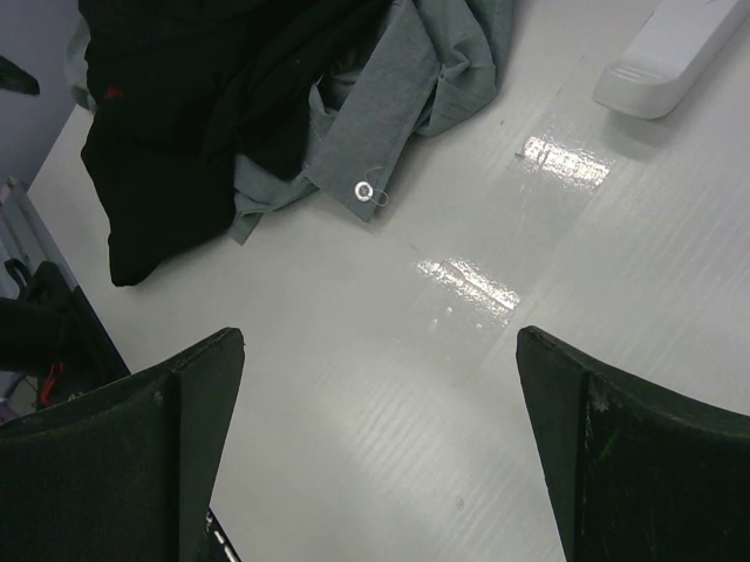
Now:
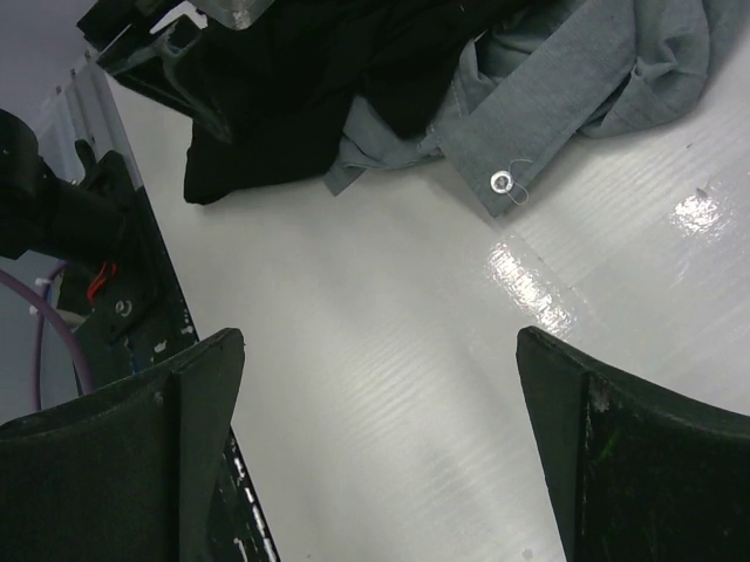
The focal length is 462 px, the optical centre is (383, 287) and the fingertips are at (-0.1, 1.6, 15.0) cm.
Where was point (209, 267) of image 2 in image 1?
[149, 339]
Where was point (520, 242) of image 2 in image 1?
[395, 237]
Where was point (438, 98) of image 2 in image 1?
[304, 139]
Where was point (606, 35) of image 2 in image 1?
[408, 54]
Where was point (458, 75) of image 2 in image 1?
[313, 115]
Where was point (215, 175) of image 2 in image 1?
[135, 253]
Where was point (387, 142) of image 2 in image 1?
[272, 186]
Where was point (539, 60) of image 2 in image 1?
[363, 85]
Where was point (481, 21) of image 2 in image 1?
[316, 67]
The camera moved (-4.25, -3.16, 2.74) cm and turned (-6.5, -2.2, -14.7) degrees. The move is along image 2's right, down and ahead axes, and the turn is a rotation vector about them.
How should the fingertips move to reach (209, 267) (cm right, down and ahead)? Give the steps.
Match in image 1: (149, 339)
Lens distortion: small
Without the rotation = (149, 339) rotated by (6.5, 2.2, 14.7) degrees = (172, 229)
Disparity in y = 229 − 267 = -38 px
Pixels from centre = 229 − 287 = -58 px
Depth = (focal length × move down − pixels from centre × move ahead) / disparity = (462 × (-3.16) − (-58) × 2.74) / (-38) = (-1459.92 − (-158.92)) / (-38) = -1301 / (-38) = 34.2 cm
Right of the camera = (x − centre x) × depth / focal length = (209 − 383) × 34.2 / 462 = -12.9 cm
Down from the camera = (y − centre y) × depth / focal length = (267 − 287) × 34.2 / 462 = -1.5 cm
From the fingertips = (right, down, depth) − fingertips = (-12.9, -1.5, 34.2) − (-0.1, 1.6, 15.0) = (-12.8, -3.1, 19.2) cm
Between the fingers? no
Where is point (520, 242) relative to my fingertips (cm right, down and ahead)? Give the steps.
Match in image 1: (395, 237)
Lens distortion: small
Without the rotation = (395, 237) rotated by (6.5, 2.2, 14.7) degrees = (432, 191)
Disparity in x = 432 − 520 = -88 px
Pixels from centre = 432 − 383 = 49 px
Depth = (focal length × move right − pixels from centre × move ahead) / disparity = (462 × (-4.25) − 49 × 2.74) / (-88) = (-1963.5 − 134.26) / (-88) = -2097.76 / (-88) = 23.8 cm
Right of the camera = (x − centre x) × depth / focal length = (520 − 383) × 23.8 / 462 = 7.1 cm
Down from the camera = (y − centre y) × depth / focal length = (242 − 287) × 23.8 / 462 = -2.3 cm
From the fingertips = (right, down, depth) − fingertips = (7.1, -2.3, 23.8) − (-0.1, 1.6, 15.0) = (7.2, -3.9, 8.8) cm
Between the fingers? no
